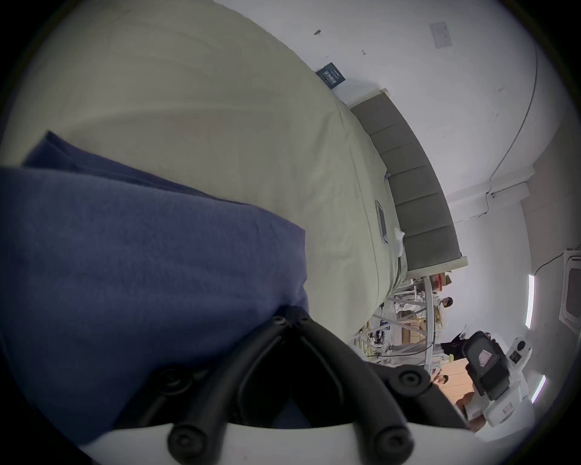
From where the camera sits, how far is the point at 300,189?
0.608ft

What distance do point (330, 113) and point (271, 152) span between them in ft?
1.250

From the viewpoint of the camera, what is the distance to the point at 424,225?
65.7 cm

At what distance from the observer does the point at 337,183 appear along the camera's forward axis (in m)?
0.277

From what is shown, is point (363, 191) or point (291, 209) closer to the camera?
point (291, 209)

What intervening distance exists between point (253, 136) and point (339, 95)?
123.9 cm

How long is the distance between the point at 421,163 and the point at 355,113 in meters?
0.563

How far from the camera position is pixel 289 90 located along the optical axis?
9.51 inches

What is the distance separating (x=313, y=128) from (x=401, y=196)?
0.692 metres

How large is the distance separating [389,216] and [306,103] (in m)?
0.542

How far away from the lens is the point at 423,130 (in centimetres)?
116.7

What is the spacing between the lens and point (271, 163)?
0.520ft

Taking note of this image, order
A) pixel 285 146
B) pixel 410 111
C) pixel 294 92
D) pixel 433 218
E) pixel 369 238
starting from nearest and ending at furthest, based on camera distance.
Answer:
pixel 285 146
pixel 294 92
pixel 369 238
pixel 433 218
pixel 410 111

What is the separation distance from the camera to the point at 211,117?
112mm

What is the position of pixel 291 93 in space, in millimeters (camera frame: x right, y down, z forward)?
(1, -254, 245)

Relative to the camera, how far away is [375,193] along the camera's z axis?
54.9 cm

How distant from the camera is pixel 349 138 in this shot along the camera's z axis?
47.6 centimetres

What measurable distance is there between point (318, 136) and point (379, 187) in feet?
1.613

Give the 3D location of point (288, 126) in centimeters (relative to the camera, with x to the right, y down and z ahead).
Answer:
(-0.3, -14.2, 20.2)

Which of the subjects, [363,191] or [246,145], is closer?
[246,145]

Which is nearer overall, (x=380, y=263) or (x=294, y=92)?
(x=294, y=92)

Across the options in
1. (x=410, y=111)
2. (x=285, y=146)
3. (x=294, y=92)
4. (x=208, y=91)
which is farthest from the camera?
(x=410, y=111)

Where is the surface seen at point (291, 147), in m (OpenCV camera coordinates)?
(0.001, -0.104, 0.192)
